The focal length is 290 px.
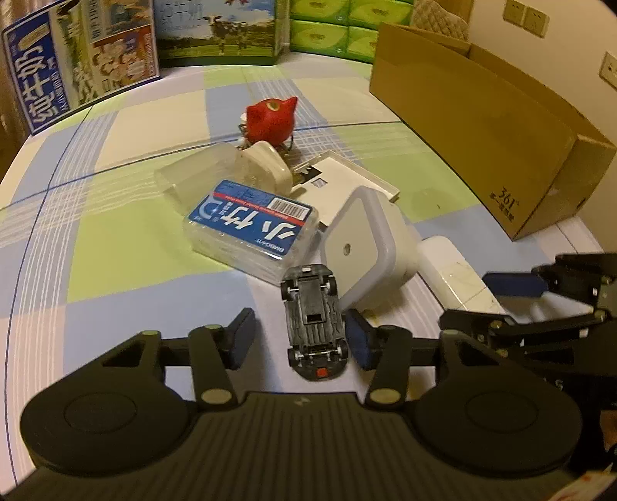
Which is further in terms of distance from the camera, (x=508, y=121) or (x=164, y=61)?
(x=164, y=61)

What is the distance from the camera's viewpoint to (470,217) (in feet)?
0.826

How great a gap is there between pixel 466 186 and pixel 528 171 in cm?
9.2

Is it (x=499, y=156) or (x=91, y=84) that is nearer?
(x=499, y=156)

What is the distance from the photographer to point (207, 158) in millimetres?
237

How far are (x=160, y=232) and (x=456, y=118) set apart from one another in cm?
31.9

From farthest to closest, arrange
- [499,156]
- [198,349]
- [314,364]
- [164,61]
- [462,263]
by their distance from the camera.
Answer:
[164,61] → [499,156] → [462,263] → [314,364] → [198,349]

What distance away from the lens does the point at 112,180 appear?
25.3cm

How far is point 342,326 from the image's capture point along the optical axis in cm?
14.6

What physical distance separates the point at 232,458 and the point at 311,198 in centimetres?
22.4

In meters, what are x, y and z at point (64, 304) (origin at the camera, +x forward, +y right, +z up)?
(0.163, -0.183, -0.046)

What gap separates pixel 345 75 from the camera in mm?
468

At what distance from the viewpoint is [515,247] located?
0.757 ft

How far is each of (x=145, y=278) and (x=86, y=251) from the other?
73 millimetres

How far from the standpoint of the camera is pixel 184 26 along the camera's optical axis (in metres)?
0.407

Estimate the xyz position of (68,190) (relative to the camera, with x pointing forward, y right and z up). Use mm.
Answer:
(242, -264, 61)

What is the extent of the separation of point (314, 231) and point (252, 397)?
14.8cm

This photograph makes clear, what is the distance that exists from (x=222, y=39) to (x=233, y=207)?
1.480 ft

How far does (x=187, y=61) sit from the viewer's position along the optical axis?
0.469 metres

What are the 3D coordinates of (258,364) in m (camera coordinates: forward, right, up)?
(0.157, -0.025, -0.070)

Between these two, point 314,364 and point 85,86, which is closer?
point 314,364

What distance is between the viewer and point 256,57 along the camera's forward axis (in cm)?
46.5

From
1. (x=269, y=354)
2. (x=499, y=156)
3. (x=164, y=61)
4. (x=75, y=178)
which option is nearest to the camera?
(x=269, y=354)
